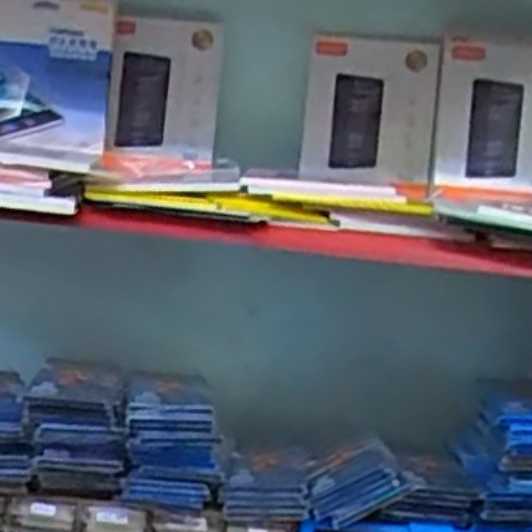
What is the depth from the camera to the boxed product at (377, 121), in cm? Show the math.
Opposite edges: (377, 36), (363, 181)
True size across the view ≈ 22.8 cm
Size in the image = sqrt((377 - 363)^2 + (181 - 36)^2) = 146 px
Focal length ≈ 950 px
Distance = focal length * true size / size in the image = 950 * 22.8 / 146 = 148.4 cm
